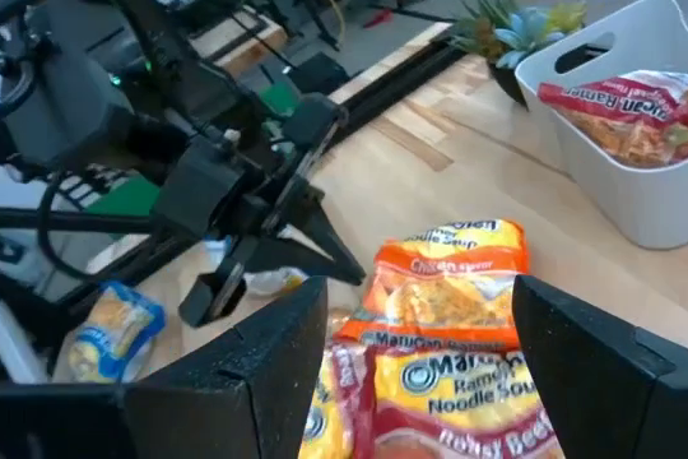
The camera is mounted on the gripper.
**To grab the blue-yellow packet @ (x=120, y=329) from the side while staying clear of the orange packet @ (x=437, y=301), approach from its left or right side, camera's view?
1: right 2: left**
2: left

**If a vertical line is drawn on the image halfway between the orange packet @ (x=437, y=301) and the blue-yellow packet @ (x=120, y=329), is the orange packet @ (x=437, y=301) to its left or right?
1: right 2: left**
1: right

